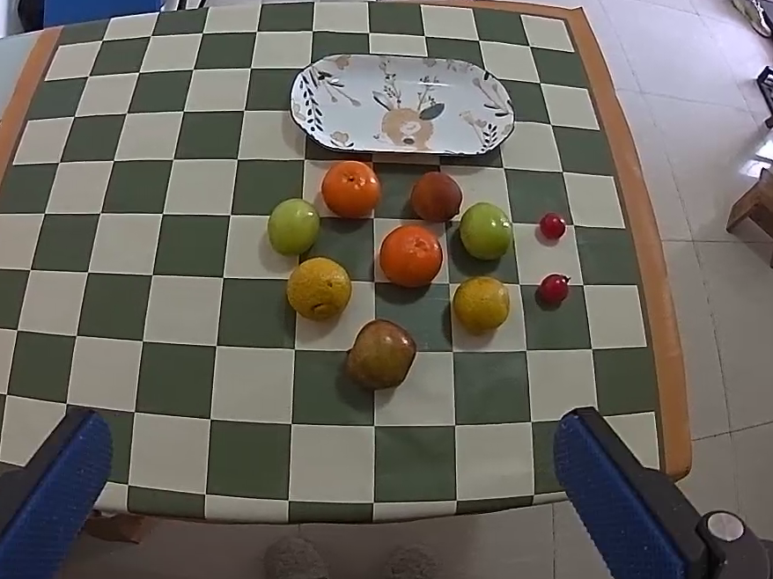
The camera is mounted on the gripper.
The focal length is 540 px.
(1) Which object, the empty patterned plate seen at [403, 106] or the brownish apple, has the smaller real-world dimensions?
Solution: The brownish apple
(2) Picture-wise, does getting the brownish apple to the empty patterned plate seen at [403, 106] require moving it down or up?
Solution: Up
